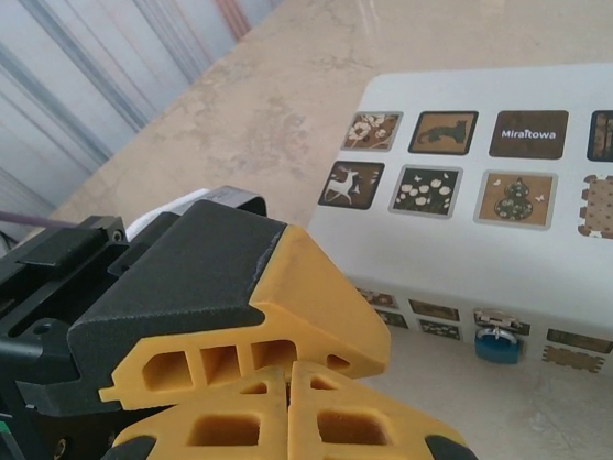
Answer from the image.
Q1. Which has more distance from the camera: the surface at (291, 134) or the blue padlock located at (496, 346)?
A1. the surface at (291, 134)

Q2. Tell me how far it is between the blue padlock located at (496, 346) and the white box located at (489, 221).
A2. 7.4 cm

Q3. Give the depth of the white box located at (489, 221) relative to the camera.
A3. 24.9 cm

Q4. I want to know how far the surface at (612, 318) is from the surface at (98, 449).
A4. 21.6 cm

